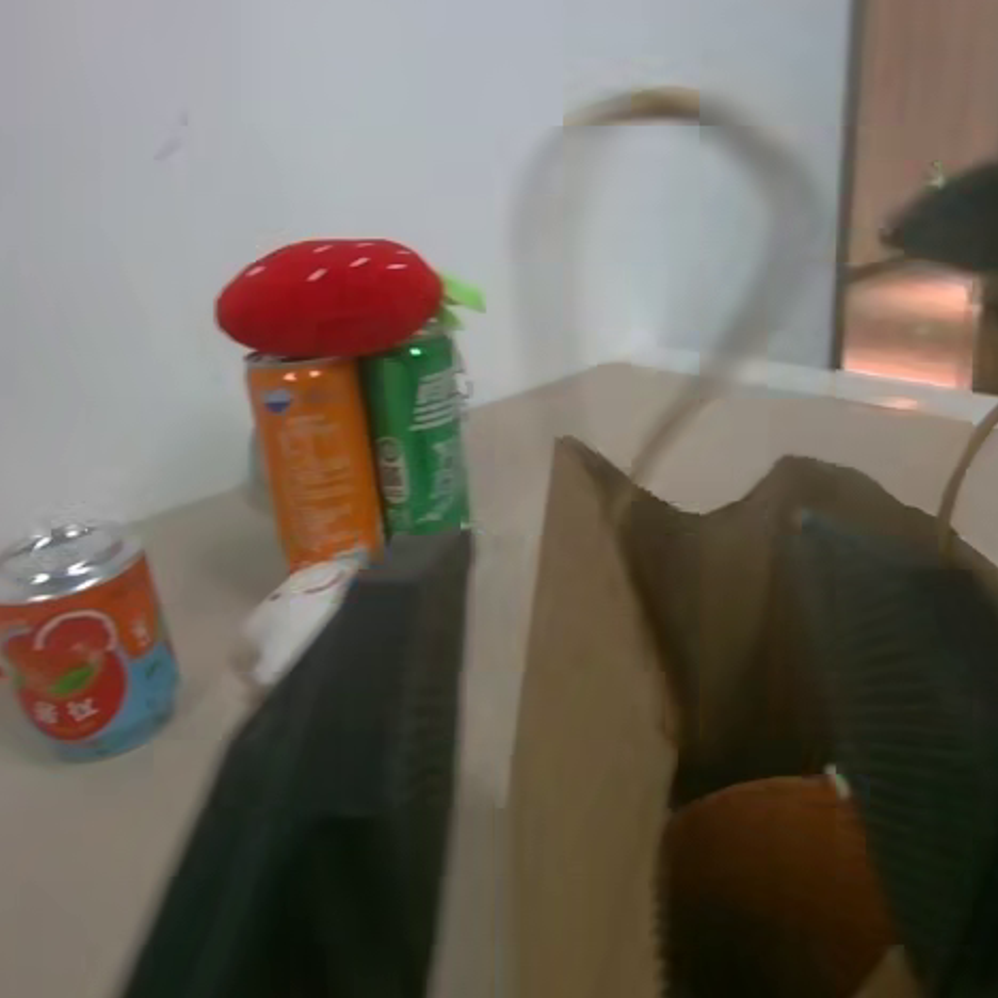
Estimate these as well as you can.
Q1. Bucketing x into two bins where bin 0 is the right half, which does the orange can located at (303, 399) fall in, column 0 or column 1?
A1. column 1

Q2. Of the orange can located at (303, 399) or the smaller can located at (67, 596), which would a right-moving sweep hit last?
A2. the orange can

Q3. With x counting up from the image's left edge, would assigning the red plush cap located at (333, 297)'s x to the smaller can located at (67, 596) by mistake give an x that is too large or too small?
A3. too large

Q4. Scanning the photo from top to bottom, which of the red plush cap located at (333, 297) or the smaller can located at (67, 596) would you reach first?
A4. the red plush cap

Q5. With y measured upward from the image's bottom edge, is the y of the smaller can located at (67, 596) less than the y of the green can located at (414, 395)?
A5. yes

